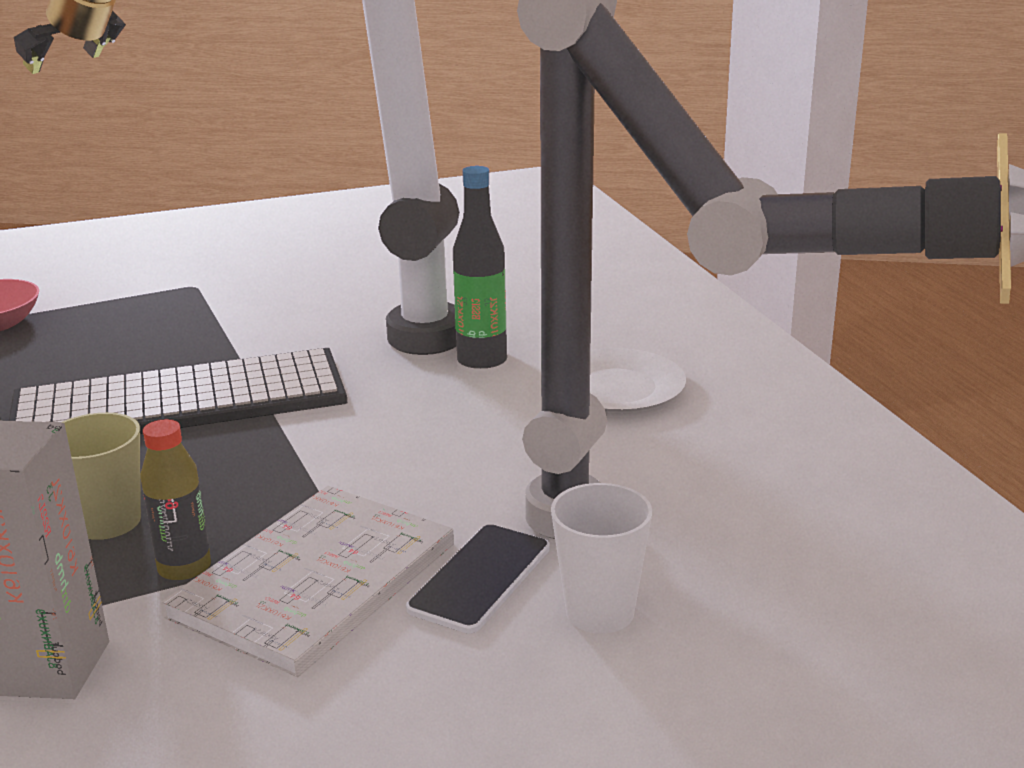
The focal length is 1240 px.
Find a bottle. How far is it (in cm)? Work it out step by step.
Pixel: (479, 278)
Edges: (475, 166), (482, 368)
Span in the image = √((482 - 475)² + (368 - 166)²) = 202 px
Actual span ≈ 23.6 cm
Depth = focal length · actual span / span in the image = 1240 · 23.6 / 202 = 144.9 cm
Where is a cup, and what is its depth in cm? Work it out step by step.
Pixel: (106, 471)
Edges: (99, 413), (124, 533)
Span in the image = √((124 - 99)² + (533 - 413)²) = 123 px
Actual span ≈ 11.7 cm
Depth = focal length · actual span / span in the image = 1240 · 11.7 / 123 = 118.0 cm
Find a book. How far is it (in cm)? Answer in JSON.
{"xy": [309, 579], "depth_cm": 105.8}
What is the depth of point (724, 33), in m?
3.899
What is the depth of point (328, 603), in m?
1.027
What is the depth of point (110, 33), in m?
1.532
